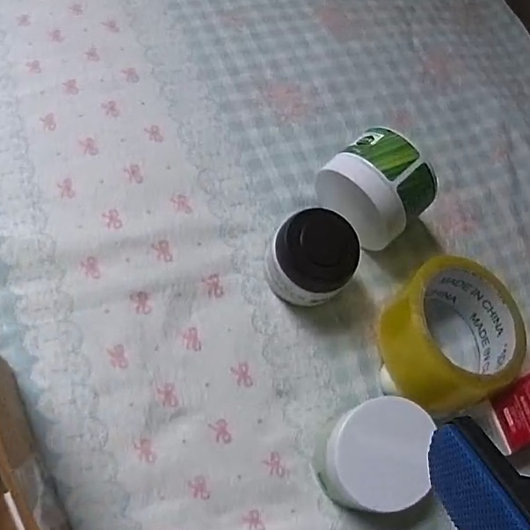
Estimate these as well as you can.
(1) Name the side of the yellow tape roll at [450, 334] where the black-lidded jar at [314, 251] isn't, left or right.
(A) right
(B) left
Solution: A
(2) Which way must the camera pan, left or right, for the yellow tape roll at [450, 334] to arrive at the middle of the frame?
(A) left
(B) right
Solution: B
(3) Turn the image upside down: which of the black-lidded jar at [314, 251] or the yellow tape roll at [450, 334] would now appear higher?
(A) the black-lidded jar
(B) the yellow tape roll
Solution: B
